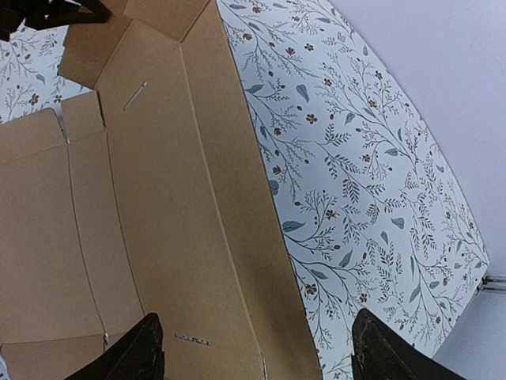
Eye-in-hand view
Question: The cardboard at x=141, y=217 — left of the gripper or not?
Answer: yes

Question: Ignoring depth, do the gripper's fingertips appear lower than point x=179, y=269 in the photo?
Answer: yes

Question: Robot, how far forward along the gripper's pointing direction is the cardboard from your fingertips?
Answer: 16.5 cm

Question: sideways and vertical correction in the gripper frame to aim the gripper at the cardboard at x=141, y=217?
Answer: 11.8 cm left, 5.0 cm down

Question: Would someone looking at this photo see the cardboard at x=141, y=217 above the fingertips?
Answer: yes

